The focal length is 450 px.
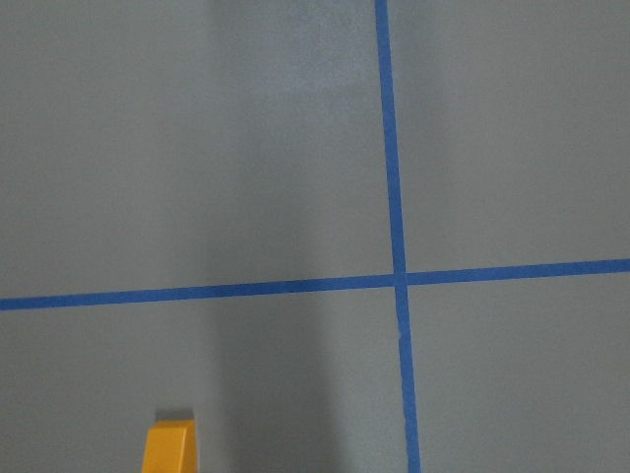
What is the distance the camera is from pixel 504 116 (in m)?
0.361

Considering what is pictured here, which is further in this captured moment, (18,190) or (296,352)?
(18,190)

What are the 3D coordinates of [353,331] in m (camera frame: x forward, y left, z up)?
(0.365, -0.030, -0.077)

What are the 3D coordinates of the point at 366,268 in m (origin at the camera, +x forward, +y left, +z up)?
(0.366, -0.041, -0.027)

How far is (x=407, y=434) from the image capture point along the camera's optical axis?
358 millimetres

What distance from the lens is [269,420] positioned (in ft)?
1.206

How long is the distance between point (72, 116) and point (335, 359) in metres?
0.304

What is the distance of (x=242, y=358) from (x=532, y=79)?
0.322 m

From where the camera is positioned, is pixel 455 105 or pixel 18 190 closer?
pixel 455 105

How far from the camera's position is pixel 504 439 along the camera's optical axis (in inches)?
13.85

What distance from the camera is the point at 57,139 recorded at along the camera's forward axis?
0.393 m

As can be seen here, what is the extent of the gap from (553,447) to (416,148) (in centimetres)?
25.5

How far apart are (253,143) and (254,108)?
0.029 metres

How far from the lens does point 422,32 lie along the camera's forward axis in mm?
369

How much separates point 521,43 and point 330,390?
31.6 cm

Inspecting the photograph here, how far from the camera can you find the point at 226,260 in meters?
0.376

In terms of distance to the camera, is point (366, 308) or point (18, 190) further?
point (18, 190)

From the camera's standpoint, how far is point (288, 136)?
376 mm

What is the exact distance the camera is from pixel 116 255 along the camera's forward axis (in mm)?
384

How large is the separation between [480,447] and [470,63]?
11.93 inches

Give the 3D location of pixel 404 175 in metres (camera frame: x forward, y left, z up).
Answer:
(0.366, -0.071, 0.048)
